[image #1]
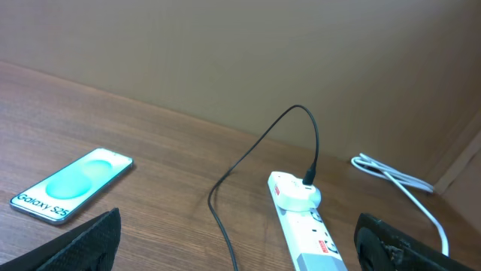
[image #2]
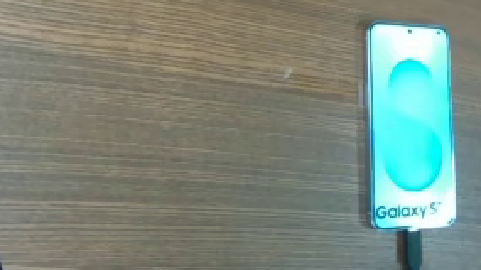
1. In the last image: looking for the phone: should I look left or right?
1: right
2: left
1: right
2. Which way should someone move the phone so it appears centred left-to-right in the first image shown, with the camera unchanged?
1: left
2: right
2: right
